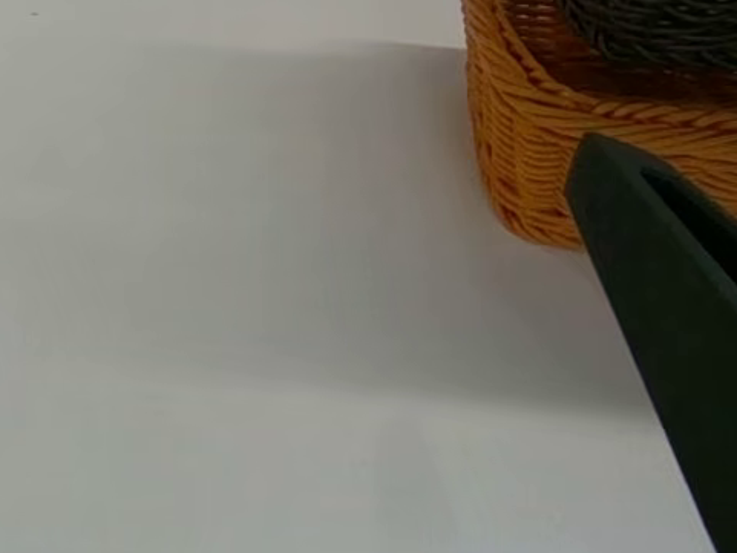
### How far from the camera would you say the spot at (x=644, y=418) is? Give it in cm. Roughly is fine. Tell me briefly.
Close to 38 centimetres.

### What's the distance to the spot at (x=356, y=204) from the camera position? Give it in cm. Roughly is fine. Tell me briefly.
Estimated at 43 centimetres.

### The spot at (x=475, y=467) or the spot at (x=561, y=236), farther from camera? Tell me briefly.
the spot at (x=561, y=236)

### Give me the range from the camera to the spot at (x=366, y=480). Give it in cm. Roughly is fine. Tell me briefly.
33 centimetres, roughly.

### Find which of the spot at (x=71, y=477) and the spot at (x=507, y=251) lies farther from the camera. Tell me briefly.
The spot at (x=507, y=251), it's more distant.

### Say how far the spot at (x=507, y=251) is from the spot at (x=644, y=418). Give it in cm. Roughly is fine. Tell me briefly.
It comes to 9 centimetres.

